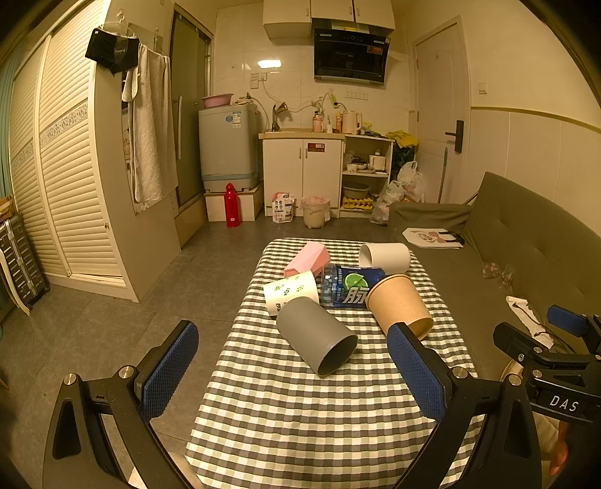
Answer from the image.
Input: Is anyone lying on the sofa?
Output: No, nobody is.
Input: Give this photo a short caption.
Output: Cups and a bottle lying on a table
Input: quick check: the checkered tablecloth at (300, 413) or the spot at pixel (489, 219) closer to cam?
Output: the checkered tablecloth at (300, 413)
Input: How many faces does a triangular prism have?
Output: A triangular prism has five faces.
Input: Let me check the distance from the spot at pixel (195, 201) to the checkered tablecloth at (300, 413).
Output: roughly 1.99 meters
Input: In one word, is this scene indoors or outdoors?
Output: Indoors
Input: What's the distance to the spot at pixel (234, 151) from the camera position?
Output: roughly 1.80 meters
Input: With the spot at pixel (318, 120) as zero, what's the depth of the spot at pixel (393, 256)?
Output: roughly -1.41 meters
